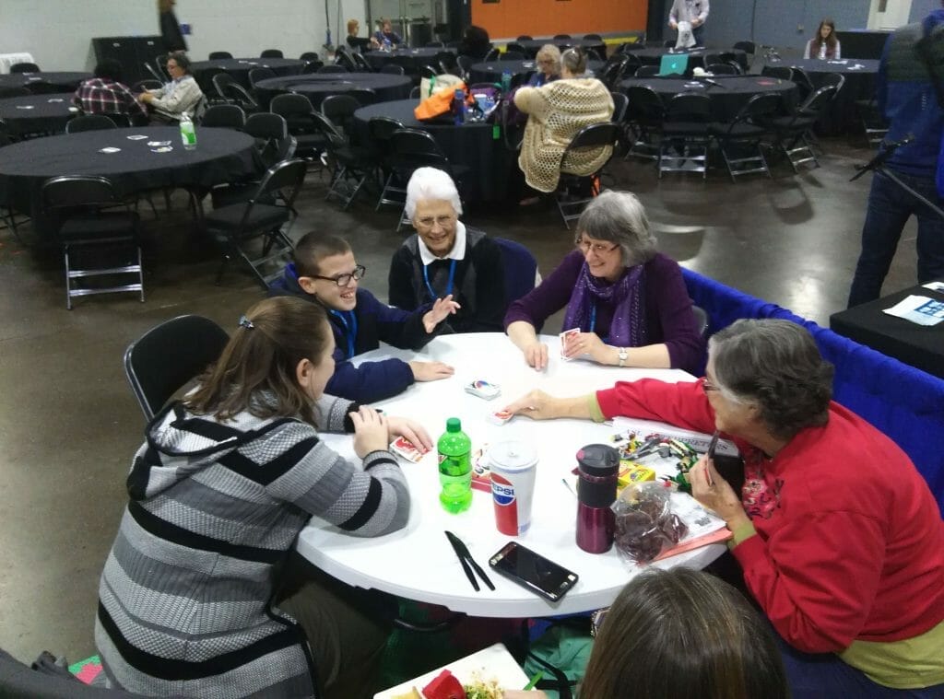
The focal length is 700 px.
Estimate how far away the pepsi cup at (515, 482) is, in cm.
143.5
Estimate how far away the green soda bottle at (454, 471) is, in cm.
156.0
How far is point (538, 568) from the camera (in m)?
1.39
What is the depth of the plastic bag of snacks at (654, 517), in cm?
144.2
